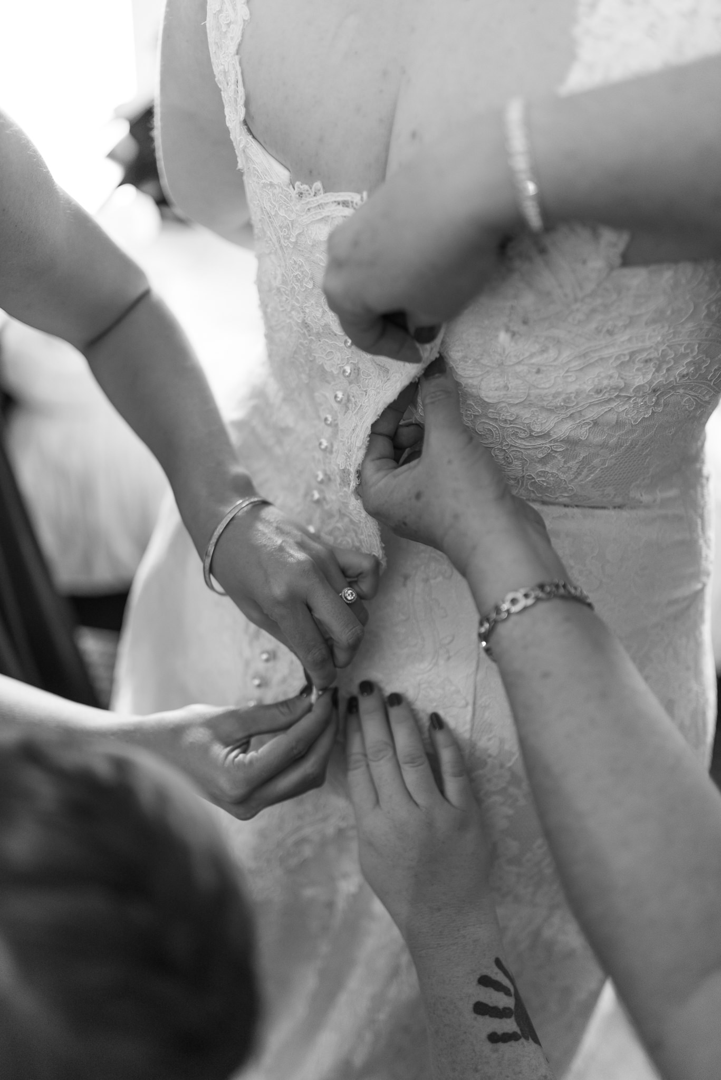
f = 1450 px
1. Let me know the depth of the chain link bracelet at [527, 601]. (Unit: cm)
roughly 76.2 centimetres
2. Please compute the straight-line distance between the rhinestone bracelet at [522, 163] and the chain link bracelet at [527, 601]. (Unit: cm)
roughly 22.4 centimetres
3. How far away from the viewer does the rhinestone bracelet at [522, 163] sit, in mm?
roughly 684 millimetres
